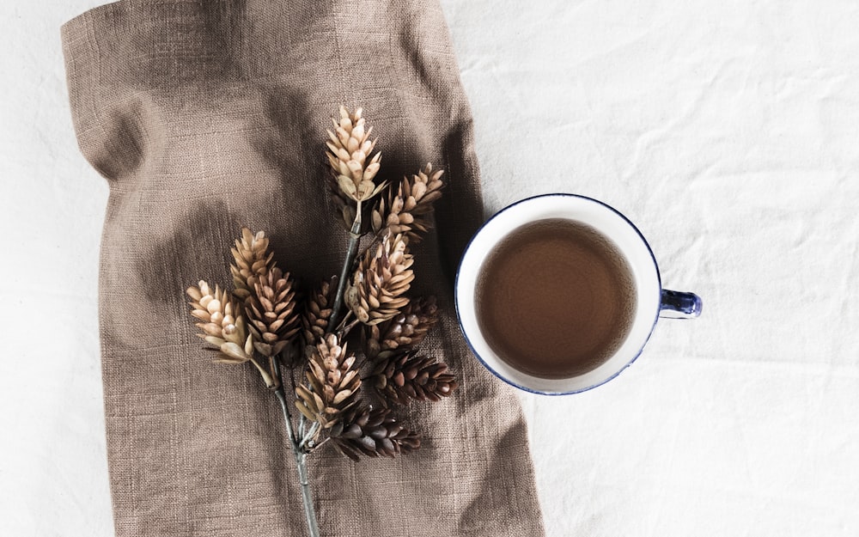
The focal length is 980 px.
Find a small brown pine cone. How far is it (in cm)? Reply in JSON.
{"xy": [328, 384], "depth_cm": 39.8}
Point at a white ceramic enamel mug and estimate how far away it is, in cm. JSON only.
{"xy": [620, 239], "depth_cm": 45.8}
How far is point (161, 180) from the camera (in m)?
0.46
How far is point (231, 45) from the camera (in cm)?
45.2
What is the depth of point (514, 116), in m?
0.51
